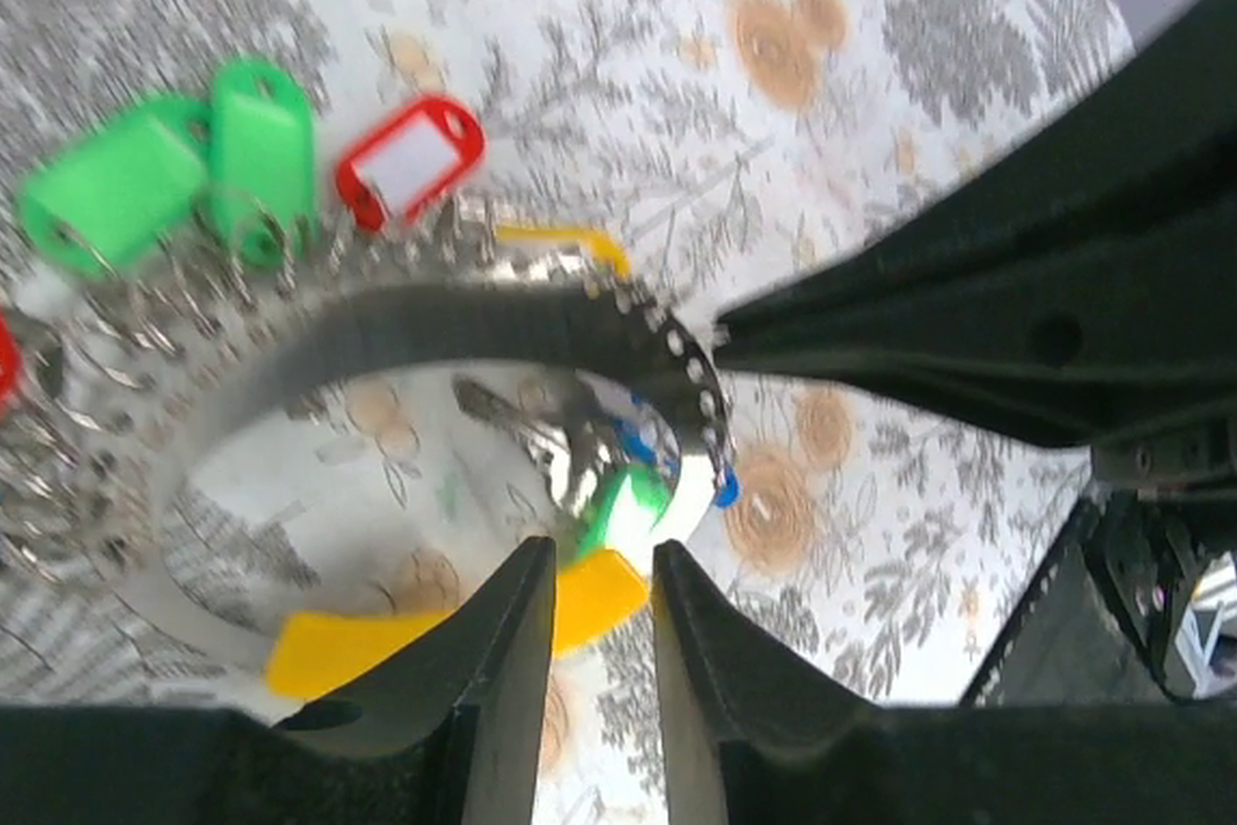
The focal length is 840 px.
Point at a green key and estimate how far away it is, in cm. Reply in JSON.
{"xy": [128, 184], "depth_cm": 16.5}
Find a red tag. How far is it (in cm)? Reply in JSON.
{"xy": [410, 158], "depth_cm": 20.6}
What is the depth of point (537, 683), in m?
0.116
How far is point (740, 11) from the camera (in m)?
0.299
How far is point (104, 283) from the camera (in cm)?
16.1
